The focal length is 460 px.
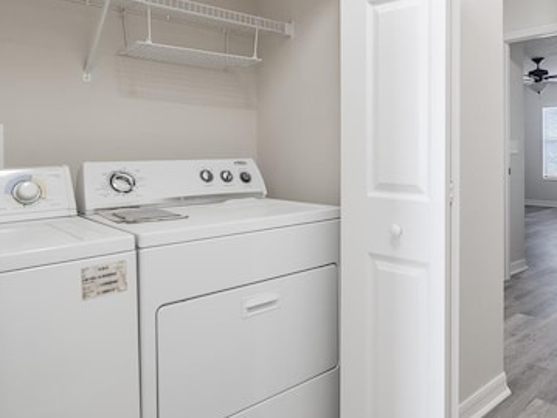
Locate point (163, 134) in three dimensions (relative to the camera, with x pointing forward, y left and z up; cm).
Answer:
(213, 52, 35)

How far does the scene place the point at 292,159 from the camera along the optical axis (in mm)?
2195

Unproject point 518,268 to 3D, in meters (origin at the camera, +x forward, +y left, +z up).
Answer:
(4.18, -2.23, -0.54)

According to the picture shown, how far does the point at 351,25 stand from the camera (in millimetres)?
1422

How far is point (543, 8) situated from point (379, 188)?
3.09 metres

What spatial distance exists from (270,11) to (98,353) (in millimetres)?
1724

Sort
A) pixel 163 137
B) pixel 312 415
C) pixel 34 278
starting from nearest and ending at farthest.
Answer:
pixel 34 278, pixel 312 415, pixel 163 137

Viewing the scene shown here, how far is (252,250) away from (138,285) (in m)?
0.35

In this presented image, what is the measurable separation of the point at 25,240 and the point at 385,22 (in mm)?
1149

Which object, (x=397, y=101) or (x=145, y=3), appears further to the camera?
(x=145, y=3)

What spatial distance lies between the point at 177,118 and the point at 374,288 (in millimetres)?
1243

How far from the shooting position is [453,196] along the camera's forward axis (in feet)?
4.16

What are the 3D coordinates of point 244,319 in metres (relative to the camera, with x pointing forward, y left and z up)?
(1.45, 0.10, -0.33)

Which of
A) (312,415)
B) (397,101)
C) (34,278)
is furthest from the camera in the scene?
(312,415)

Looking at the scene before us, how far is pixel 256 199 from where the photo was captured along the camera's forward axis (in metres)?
2.06

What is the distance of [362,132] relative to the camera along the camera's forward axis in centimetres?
142

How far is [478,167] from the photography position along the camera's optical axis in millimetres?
1939

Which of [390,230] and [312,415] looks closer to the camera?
[390,230]

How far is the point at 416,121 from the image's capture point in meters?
1.28

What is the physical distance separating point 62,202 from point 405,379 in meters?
1.22

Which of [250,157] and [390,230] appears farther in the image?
[250,157]

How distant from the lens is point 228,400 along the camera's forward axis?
144 cm

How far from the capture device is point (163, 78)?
2112 millimetres
